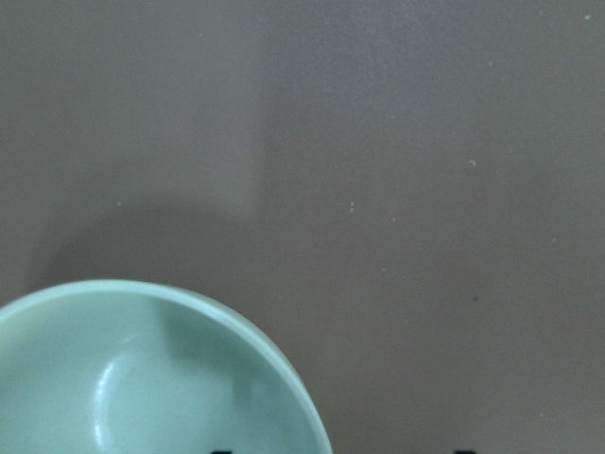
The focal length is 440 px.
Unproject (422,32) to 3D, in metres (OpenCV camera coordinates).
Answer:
(0.048, -0.078, 0.177)

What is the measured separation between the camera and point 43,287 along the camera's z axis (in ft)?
0.610

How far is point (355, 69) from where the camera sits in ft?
0.584

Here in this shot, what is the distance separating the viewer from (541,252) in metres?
0.178

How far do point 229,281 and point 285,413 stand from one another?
0.185 ft

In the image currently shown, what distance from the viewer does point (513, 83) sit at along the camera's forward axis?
17.6cm

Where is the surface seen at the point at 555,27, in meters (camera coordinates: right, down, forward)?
(0.101, -0.079, 0.175)

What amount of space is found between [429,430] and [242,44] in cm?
17.7

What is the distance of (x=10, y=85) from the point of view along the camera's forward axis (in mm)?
184

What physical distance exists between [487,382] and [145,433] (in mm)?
143

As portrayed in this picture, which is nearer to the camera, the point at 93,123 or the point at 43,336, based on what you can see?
the point at 43,336

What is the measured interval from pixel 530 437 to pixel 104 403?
0.176 metres

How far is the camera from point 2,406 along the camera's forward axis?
6.24 inches

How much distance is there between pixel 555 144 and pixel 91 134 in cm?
19.1

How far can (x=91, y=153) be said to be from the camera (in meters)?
0.183

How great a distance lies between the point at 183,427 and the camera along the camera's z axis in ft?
0.589

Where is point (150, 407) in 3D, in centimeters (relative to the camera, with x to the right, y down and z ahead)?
(-6.3, 7.5, 17.9)

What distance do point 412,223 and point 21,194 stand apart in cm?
16.5

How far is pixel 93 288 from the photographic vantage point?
0.485 ft

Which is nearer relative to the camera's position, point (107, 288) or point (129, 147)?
point (107, 288)
